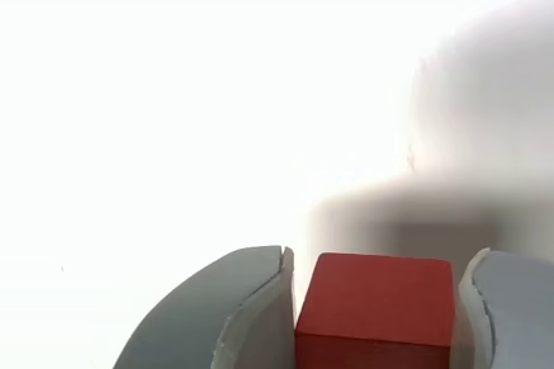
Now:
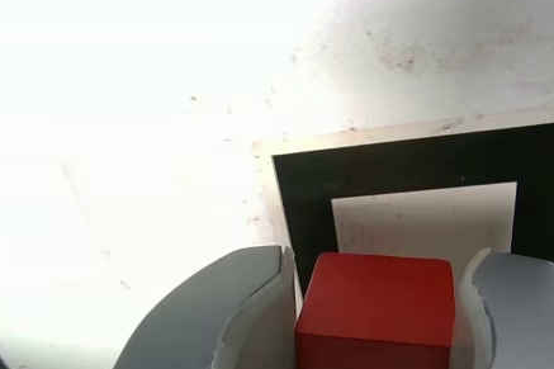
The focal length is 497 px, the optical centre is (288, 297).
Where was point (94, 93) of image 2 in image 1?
out of view
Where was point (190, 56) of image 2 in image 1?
hidden
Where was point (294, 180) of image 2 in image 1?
out of view
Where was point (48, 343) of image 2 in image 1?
out of view
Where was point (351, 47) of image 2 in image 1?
hidden
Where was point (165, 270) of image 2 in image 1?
out of view
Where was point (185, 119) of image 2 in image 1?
out of view
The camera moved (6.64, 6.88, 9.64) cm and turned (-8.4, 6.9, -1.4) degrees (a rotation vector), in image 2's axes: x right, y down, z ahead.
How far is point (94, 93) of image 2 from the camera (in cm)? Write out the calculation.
Same point in image 1: out of view, so can't triangulate
Depth by eye ≈ 16.5 cm
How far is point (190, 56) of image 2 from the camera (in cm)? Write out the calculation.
Same point in image 1: hidden, so can't triangulate
Depth by eye ≈ 15.3 cm
